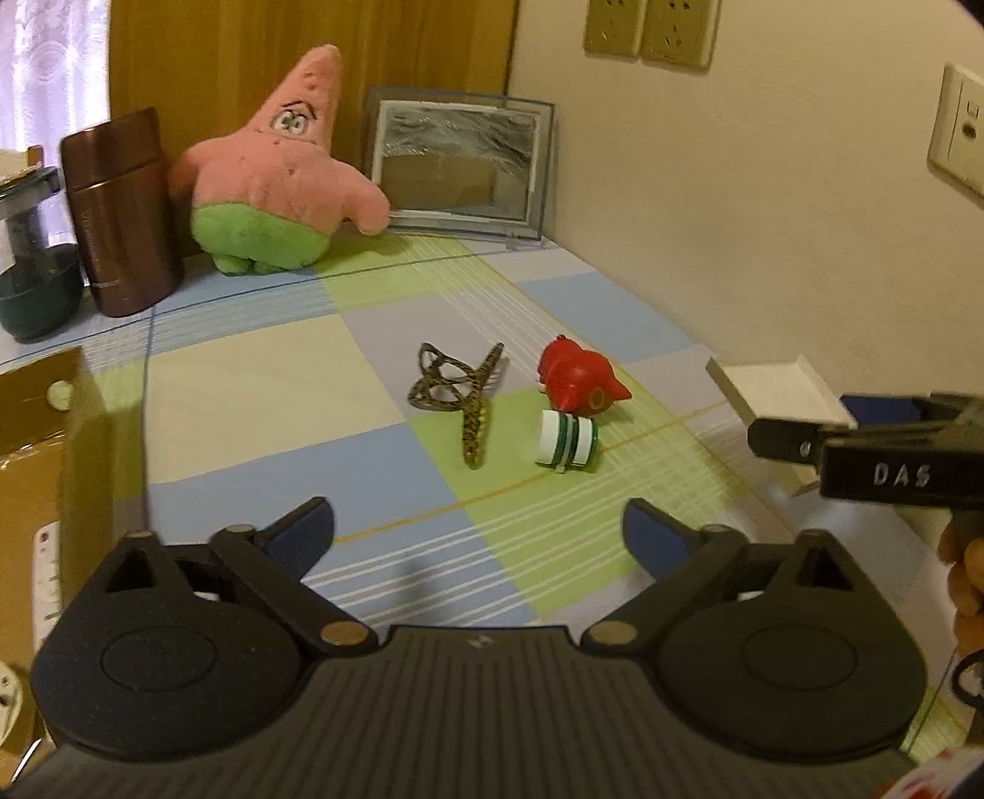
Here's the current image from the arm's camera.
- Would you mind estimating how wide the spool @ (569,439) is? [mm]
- roughly 33 millimetres
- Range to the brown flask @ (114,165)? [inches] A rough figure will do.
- About 11 inches from the camera.
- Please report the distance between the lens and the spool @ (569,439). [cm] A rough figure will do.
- Looks like 25 centimetres.
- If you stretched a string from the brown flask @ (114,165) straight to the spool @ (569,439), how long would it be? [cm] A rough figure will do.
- I get 44 centimetres.
